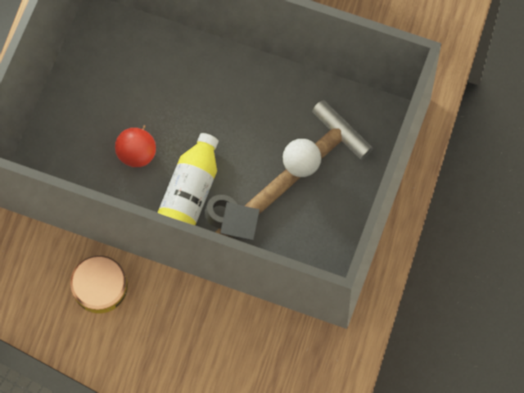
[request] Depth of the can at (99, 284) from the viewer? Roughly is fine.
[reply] 269 cm
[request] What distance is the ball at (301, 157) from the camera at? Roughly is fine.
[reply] 270 cm
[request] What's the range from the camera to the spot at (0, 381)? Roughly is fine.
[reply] 267 cm
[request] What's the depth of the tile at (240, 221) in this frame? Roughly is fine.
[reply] 270 cm
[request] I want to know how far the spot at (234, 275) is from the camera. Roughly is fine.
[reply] 264 cm
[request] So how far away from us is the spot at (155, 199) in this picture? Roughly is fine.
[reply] 277 cm
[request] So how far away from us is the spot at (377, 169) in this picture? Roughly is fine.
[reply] 278 cm
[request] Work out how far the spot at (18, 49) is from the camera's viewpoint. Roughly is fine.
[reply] 263 cm
